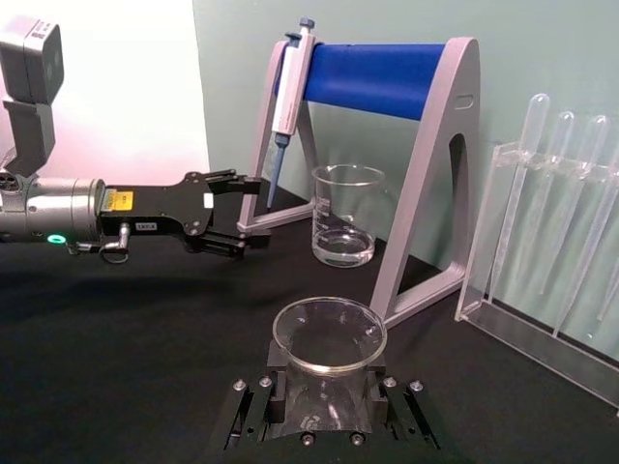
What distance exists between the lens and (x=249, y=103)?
31.52 inches

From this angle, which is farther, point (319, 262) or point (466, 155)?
point (319, 262)

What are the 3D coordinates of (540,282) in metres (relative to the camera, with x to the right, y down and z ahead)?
(0.243, 0.053, 0.394)

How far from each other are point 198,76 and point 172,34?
0.355ft

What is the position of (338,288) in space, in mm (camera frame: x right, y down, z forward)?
(38, 67, 456)

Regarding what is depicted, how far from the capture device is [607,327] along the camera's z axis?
0.35m

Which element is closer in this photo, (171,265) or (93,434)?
(93,434)

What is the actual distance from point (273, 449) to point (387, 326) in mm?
296

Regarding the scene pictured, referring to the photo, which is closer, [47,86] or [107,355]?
[47,86]

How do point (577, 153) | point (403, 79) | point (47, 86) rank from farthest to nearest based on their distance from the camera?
point (403, 79)
point (577, 153)
point (47, 86)

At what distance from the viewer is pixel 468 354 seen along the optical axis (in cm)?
35.9

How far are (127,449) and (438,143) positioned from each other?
343mm

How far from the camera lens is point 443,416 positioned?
297 mm

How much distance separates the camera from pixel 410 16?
0.45 meters

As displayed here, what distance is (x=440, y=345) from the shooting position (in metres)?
0.37

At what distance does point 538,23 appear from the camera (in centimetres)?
34.3

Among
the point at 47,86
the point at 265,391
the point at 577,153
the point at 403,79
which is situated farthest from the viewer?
the point at 403,79

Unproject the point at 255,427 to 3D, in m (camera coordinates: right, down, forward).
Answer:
(-0.016, 0.061, 0.118)

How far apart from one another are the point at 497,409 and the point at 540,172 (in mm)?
212

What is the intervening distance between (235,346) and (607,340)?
1.157ft

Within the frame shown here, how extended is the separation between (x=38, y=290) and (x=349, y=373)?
444 mm

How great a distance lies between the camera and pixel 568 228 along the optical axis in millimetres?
355

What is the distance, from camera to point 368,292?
453mm
